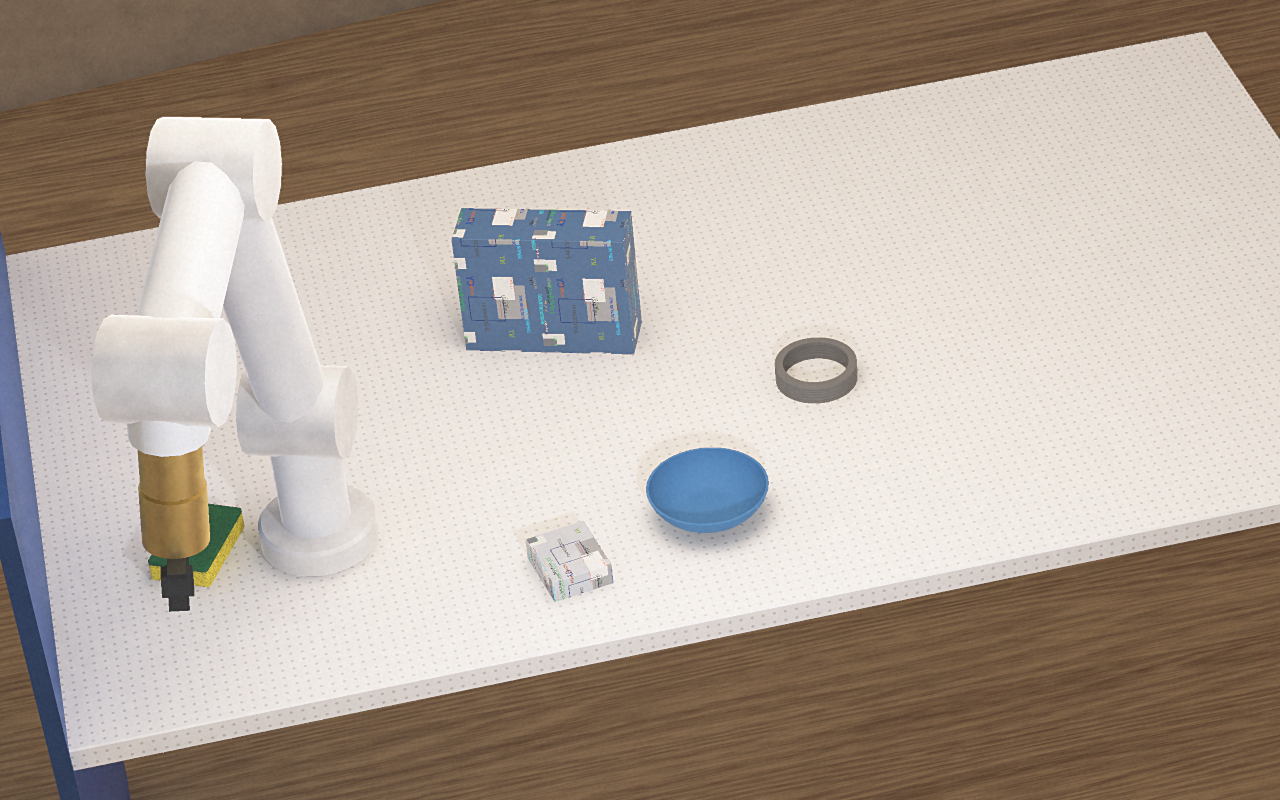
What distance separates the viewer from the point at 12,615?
5.165 metres

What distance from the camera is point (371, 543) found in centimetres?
378.8

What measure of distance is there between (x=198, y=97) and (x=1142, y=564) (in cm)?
212.1

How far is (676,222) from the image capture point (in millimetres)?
4254

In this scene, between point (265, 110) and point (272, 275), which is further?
point (265, 110)

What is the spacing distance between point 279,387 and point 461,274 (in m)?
0.454

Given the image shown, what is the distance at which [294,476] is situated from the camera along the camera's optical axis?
12.192 ft

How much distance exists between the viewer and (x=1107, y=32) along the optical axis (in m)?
6.216

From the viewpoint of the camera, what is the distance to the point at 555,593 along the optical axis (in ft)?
12.134

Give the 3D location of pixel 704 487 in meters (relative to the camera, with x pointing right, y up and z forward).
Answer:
(0.072, -0.097, 3.833)

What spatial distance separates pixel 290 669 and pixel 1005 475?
0.817 metres

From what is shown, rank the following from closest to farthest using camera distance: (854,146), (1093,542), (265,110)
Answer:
(1093,542), (854,146), (265,110)

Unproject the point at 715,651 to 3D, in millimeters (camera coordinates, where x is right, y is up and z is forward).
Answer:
(109, -363, 4980)

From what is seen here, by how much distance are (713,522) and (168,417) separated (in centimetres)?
81.7

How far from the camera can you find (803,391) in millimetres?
3938

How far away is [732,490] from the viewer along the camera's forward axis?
382.4 centimetres

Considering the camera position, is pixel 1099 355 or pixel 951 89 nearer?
pixel 1099 355
